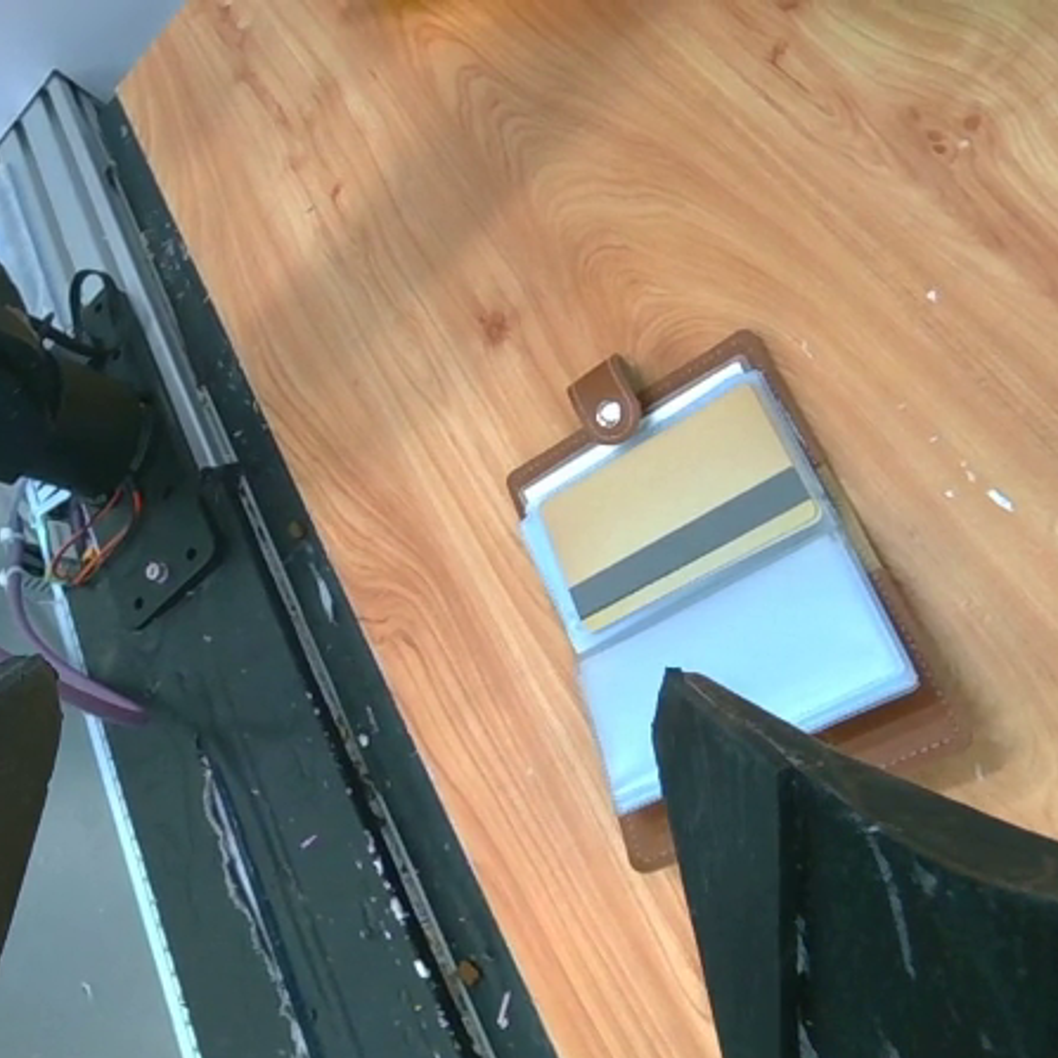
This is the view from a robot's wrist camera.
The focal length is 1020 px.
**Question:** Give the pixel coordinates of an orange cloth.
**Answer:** Can't see any orange cloth

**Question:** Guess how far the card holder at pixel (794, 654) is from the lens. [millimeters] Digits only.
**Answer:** 295

